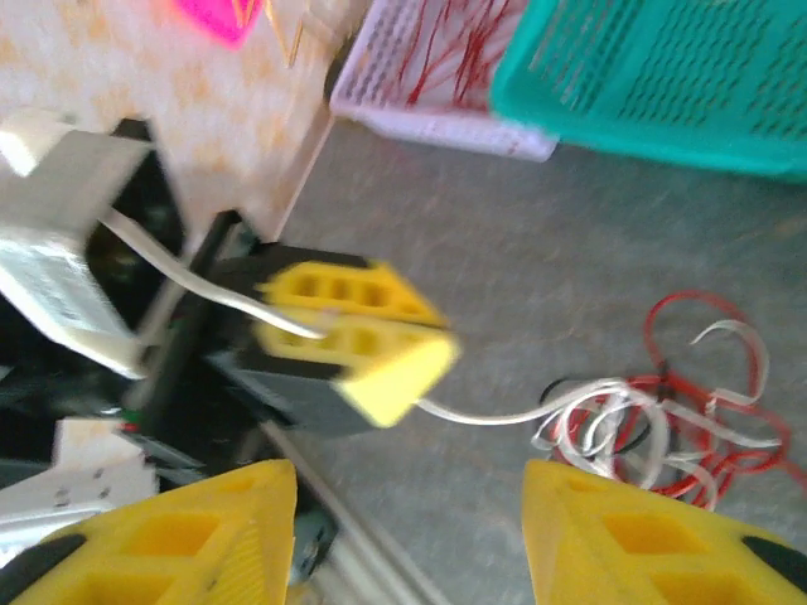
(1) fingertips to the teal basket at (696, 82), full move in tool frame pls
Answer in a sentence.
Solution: Shift 218 mm to the right, 58 mm up and 336 mm forward.
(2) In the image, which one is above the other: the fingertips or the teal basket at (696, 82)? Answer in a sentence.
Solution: The teal basket at (696, 82) appears above the fingertips in the image.
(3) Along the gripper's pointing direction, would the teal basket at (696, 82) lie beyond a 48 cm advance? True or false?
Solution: false
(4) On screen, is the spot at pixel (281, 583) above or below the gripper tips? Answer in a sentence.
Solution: In the image, the spot at pixel (281, 583) is below the gripper tips.
